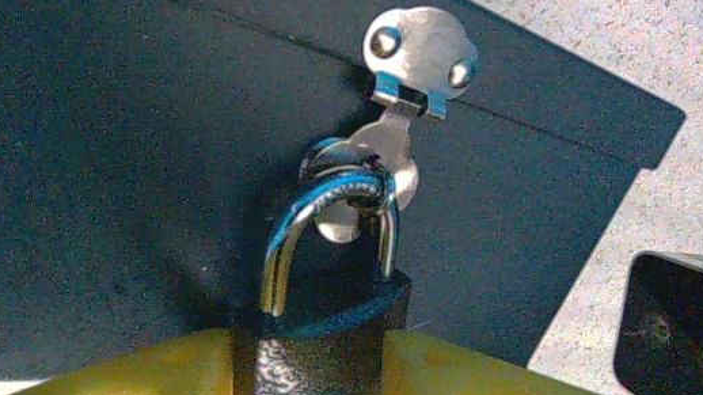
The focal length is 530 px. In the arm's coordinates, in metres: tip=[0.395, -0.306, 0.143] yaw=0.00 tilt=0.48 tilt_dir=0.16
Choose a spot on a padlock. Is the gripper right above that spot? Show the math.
Padlock: at (318, 359)
Spot straight below the gripper: (304, 356)
Offset right in the picture ≈ -0.003 m
Offset up in the picture ≈ 0.010 m
Picture right, in the arm's axes = (cos(yaw), sin(yaw)) = (cos(0.00), sin(0.00)) = (1.000, 0.000)
Picture up, in the arm's axes = (-sin(yaw), cos(yaw)) = (0.000, 1.000)
Move = offset right · picture right + offset up · picture up = -0.003 · (1.000, 0.000) + 0.010 · (0.000, 1.000) = (-0.003, 0.010) m
Target = tip + move = (0.395, -0.306) + (-0.003, 0.010) = (0.392, -0.296) m
Distance to move = √((-0.003)² + 0.010²) = 0.010 m
Lined up (within 0.02 m)? 0.010 < 0.02, so yes
